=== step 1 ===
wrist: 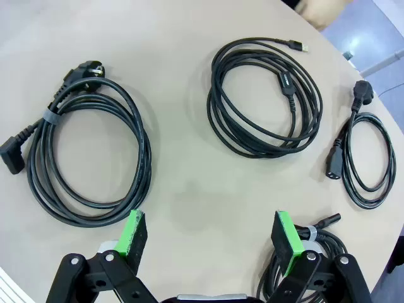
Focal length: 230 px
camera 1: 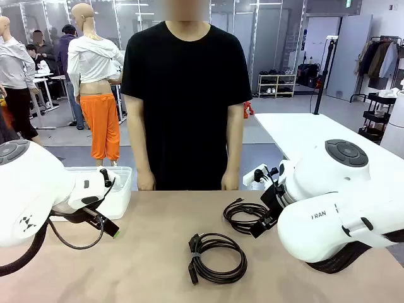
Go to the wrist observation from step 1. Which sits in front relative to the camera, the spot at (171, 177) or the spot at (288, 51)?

The spot at (171, 177).

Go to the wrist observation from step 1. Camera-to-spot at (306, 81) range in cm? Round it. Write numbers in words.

Twenty-nine centimetres.

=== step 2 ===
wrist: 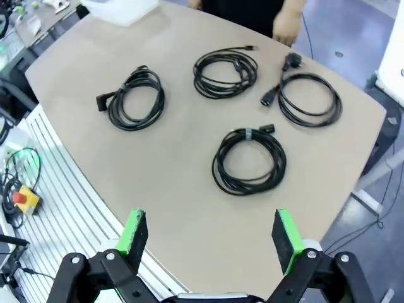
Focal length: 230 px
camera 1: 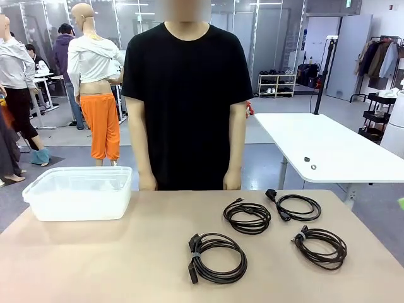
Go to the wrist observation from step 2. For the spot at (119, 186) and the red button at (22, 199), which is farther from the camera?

The red button at (22, 199).

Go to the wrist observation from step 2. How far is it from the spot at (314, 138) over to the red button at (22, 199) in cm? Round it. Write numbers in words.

Eighty-six centimetres.

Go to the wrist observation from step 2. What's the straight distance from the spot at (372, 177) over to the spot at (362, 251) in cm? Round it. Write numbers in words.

Forty-seven centimetres.

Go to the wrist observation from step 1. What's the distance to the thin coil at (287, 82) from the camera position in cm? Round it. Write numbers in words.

Twenty-eight centimetres.

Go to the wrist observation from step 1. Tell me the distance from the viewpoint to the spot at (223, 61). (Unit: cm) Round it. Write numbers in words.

Twenty-six centimetres.

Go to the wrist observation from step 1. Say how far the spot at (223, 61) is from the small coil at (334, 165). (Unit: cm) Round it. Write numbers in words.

Twenty centimetres.

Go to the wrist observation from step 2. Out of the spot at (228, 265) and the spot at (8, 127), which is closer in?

The spot at (228, 265).

